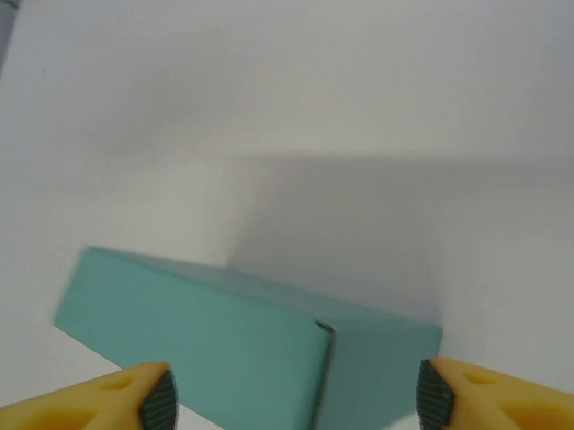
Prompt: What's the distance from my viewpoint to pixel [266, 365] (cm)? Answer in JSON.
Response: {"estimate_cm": 13.1}

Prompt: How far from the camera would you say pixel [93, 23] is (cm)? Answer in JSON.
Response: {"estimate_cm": 50.2}

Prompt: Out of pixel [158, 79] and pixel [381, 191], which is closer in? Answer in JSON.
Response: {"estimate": "pixel [381, 191]"}

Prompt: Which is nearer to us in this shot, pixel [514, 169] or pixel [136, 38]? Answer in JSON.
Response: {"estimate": "pixel [514, 169]"}

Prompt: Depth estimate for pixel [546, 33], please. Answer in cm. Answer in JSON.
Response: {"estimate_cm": 20.5}

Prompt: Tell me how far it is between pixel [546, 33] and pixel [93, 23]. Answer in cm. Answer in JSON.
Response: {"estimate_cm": 48.0}

